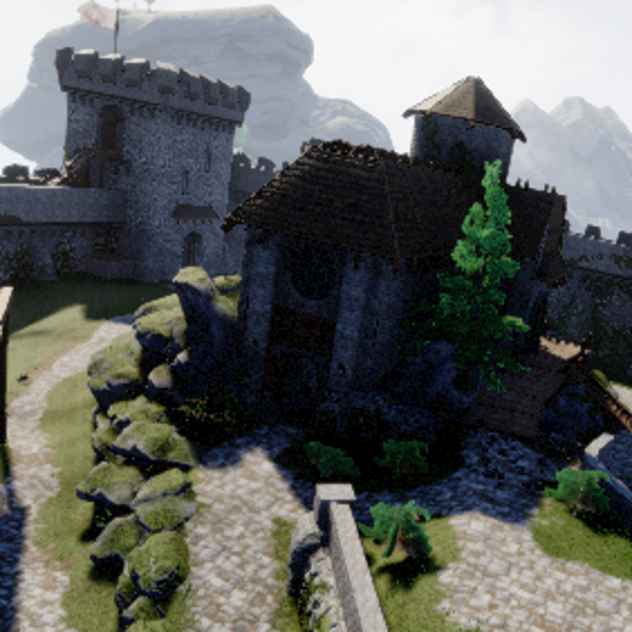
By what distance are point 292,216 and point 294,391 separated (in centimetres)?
751

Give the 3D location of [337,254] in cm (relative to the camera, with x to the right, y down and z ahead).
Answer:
(96, -223, 2725)

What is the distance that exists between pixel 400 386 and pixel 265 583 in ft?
30.0

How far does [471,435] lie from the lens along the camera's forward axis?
26.1 m

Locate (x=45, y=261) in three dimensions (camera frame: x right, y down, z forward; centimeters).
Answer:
(-1957, -382, 5951)

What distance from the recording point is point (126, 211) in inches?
2609

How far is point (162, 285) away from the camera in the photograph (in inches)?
2503

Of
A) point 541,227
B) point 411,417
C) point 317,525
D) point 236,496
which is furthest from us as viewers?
point 541,227

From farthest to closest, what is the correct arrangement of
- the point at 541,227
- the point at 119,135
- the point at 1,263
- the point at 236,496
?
the point at 119,135, the point at 1,263, the point at 541,227, the point at 236,496

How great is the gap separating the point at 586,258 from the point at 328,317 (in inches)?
1586

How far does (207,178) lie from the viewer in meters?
69.5

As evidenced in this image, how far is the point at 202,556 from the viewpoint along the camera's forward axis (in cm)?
2127

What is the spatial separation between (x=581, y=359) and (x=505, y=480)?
68.4ft

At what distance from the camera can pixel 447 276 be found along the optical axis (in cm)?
2806

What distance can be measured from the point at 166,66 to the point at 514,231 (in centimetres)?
3716

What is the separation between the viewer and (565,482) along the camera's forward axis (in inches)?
821

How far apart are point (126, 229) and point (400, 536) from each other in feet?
174

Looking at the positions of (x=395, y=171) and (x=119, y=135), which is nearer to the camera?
(x=395, y=171)

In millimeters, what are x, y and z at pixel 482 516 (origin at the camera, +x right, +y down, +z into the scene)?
(4783, 5732, 19590)

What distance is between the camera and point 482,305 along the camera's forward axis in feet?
91.4

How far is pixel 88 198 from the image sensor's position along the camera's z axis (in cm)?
6256

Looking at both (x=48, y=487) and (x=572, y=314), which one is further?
(x=572, y=314)
